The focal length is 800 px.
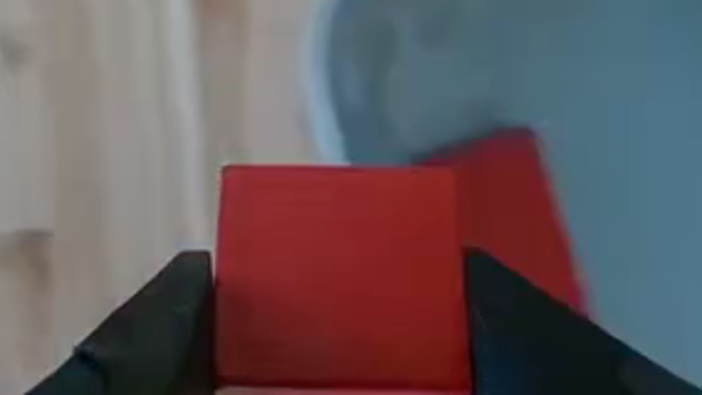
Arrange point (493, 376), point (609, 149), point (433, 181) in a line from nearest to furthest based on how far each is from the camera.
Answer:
point (493, 376)
point (433, 181)
point (609, 149)

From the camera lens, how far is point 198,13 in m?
0.22

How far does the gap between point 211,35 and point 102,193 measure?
0.05 metres

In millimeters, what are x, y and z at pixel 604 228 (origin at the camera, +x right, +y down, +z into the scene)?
(71, 8, 237)

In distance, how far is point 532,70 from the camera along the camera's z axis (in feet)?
0.76

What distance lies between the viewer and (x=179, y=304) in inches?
3.41

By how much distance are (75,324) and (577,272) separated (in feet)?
0.45

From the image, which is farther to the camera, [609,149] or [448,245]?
[609,149]

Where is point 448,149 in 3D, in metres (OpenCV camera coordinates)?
(0.027, -0.014, 0.229)

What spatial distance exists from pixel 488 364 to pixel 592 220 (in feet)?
0.53

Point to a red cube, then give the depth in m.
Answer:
(339, 297), 0.098 m

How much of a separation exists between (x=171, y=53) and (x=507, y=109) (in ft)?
0.31

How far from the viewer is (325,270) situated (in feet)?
0.33

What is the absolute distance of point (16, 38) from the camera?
0.694 ft

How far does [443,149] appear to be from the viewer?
9.02 inches

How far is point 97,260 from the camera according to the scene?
0.22m

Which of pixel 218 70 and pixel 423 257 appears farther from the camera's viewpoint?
pixel 218 70

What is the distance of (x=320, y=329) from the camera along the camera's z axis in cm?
9.6
